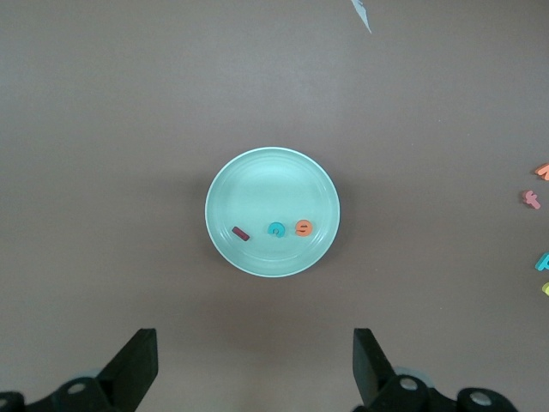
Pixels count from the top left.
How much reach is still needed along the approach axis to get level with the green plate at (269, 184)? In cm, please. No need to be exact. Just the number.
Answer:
34
